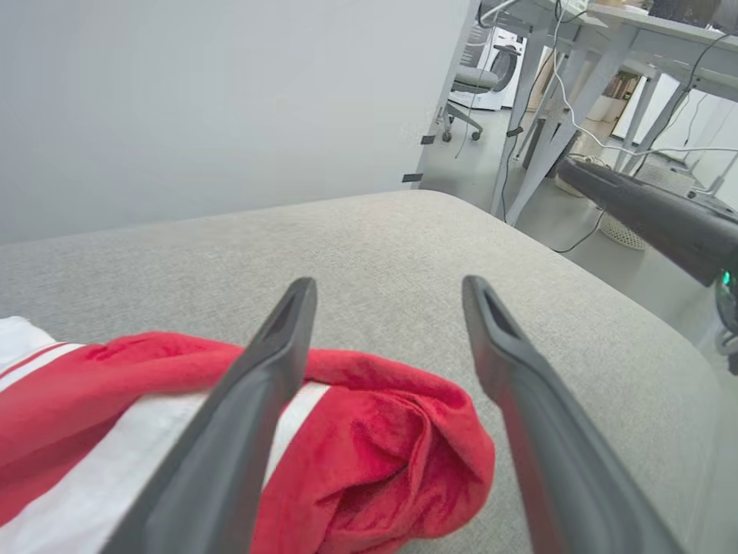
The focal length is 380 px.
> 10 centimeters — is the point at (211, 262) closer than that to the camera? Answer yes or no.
no
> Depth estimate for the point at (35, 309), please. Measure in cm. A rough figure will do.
~23 centimeters
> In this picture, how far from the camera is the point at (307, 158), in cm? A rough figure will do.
~68 centimeters
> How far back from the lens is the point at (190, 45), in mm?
~469 millimeters
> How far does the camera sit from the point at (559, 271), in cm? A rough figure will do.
~51 centimeters
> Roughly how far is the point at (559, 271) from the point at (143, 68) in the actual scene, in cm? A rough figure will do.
~60 centimeters
